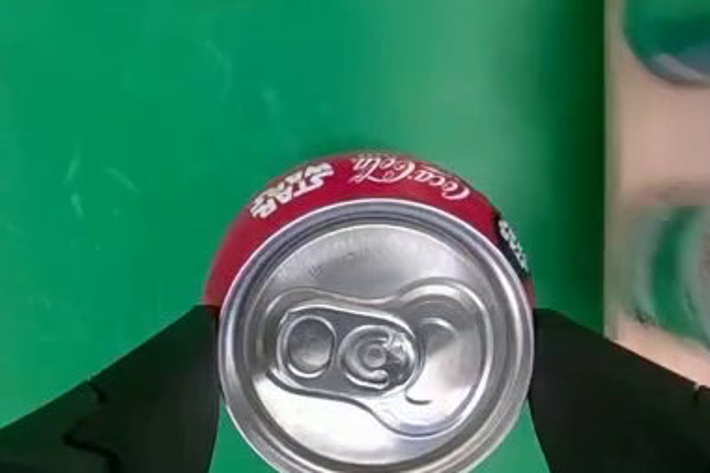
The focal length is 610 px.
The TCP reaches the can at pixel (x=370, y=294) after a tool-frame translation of 0.1 centimeters to the left, 1.0 centimeters up and 0.3 centimeters back.
